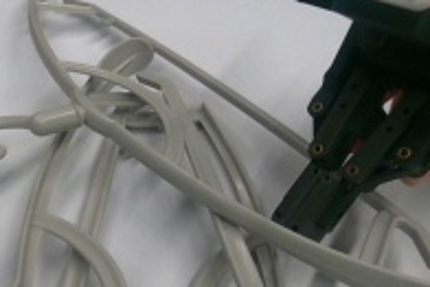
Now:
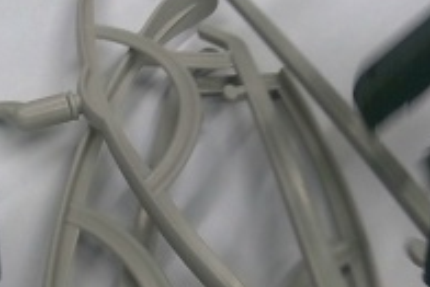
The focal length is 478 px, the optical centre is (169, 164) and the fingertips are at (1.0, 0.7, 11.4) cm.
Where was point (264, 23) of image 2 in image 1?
[193, 67]
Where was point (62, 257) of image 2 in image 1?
[30, 250]
